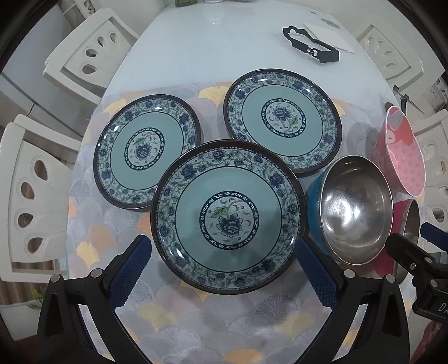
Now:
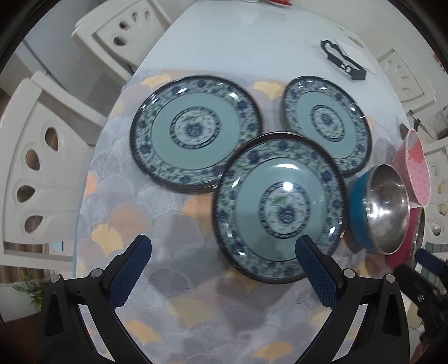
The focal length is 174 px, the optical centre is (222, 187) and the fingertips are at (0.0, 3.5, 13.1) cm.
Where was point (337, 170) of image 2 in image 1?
[289, 171]
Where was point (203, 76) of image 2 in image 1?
[149, 96]
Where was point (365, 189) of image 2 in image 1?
[319, 191]
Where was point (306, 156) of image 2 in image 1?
[248, 161]
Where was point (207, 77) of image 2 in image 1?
[153, 96]
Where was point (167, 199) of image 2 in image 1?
[125, 217]
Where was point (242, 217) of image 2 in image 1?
[183, 231]
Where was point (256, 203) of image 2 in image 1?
[196, 216]
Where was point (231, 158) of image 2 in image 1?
[164, 177]
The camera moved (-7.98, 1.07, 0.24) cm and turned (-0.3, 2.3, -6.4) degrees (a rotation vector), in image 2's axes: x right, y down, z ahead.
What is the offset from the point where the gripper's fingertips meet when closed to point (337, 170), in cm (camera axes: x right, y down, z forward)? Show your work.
Same point in image 1: (289, 171)
Lens distortion: too large to triangulate
Depth ~ 19.0 cm
Right of the camera ~ 15.0 cm
Down from the camera ~ -2.2 cm
From the fingertips = (right, down, depth) - fingertips = (15.0, -2.2, 19.0) - (0.0, 3.5, 13.1) = (15.0, -5.7, 5.9) cm
Between the fingers? no
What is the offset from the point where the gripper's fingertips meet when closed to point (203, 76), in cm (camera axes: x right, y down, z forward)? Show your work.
Same point in image 1: (149, 96)
Lens distortion: too large to triangulate
Depth ~ 22.6 cm
Right of the camera ~ -2.9 cm
Down from the camera ~ -17.0 cm
From the fingertips = (right, down, depth) - fingertips = (-2.9, -17.0, 22.6) - (0.0, 3.5, 13.1) = (-2.9, -20.5, 9.5) cm
Between the fingers? no
